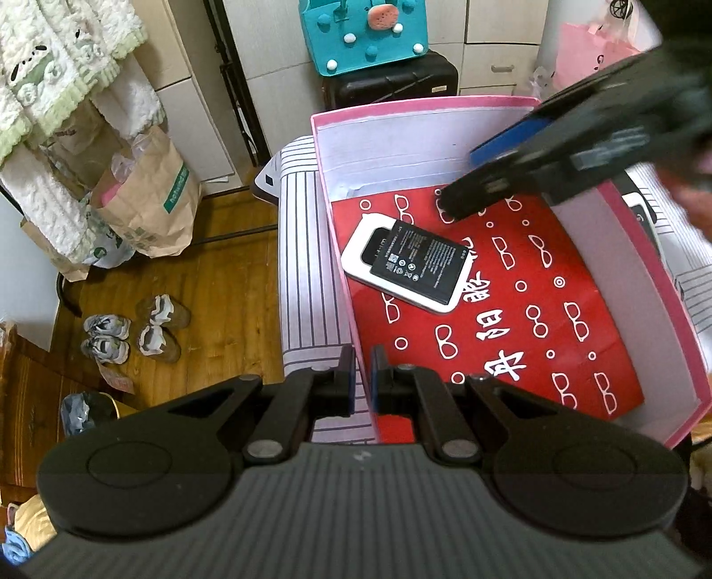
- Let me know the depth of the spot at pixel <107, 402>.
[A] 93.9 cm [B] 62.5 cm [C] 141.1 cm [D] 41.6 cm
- [B] 62.5 cm
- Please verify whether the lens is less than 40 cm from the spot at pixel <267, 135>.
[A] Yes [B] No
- [B] No
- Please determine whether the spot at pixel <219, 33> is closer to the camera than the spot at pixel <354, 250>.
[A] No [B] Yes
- [A] No
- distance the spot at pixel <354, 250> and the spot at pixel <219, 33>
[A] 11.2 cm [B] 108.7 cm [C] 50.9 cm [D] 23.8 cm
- [B] 108.7 cm
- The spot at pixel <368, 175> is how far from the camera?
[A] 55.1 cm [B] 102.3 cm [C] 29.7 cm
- [C] 29.7 cm
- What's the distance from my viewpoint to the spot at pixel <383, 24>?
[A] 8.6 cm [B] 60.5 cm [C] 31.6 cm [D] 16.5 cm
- [B] 60.5 cm
